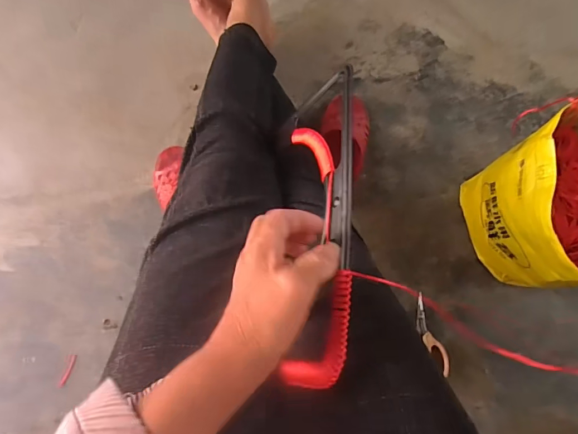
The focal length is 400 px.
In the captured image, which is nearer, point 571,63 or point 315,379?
point 315,379

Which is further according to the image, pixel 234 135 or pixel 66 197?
pixel 66 197

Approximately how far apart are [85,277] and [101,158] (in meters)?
0.238

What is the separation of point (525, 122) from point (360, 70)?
1.141ft

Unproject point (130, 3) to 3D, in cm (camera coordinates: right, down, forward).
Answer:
(-34.4, -46.1, 86.4)

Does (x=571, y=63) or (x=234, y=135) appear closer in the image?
(x=234, y=135)

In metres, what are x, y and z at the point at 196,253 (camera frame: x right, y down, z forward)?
(-0.096, 0.038, 0.414)

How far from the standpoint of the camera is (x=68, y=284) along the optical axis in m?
0.768

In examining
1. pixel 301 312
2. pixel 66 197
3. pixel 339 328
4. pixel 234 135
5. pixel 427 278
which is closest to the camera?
pixel 301 312

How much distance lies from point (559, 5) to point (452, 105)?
1.044ft

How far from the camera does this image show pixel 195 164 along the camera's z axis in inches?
19.35

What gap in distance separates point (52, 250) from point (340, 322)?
670 millimetres

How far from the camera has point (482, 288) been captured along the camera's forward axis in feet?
2.404

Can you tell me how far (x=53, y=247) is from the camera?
2.538 ft

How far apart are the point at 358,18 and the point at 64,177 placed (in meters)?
0.696

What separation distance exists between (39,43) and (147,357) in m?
0.823

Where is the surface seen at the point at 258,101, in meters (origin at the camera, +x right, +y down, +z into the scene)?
(-0.045, -0.171, 0.592)

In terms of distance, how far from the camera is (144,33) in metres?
0.865

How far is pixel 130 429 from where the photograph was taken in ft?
0.784

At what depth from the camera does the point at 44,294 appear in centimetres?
75.8

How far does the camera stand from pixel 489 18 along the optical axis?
0.836 m

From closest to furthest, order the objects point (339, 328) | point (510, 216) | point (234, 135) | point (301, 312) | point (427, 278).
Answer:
point (301, 312), point (339, 328), point (234, 135), point (510, 216), point (427, 278)

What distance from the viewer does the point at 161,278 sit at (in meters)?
0.397
